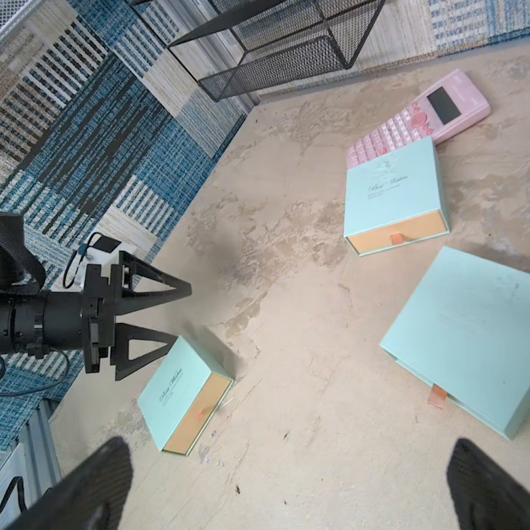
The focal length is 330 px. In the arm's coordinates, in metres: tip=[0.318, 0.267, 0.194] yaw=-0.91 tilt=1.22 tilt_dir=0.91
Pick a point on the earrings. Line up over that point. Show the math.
Earrings: at (186, 395)
Where the gripper would land: (447, 514)
Offset right in the picture: about -0.238 m
Offset up in the picture: about 0.108 m
Picture right, in the arm's axes = (cos(yaw), sin(yaw)) = (cos(-0.91), sin(-0.91)) = (0.614, -0.790)
Picture up, in the arm's axes = (-sin(yaw), cos(yaw)) = (0.790, 0.614)
Move = offset right * picture right + offset up * picture up = -0.238 * (0.614, -0.790) + 0.108 * (0.790, 0.614) = (-0.061, 0.254) m
Target = tip + move = (0.318, 0.267) + (-0.061, 0.254) = (0.257, 0.521) m
Distance to move = sqrt((-0.061)^2 + 0.254^2) = 0.261 m
Already lined up (within 0.02 m)? 0.261 >= 0.02, so no
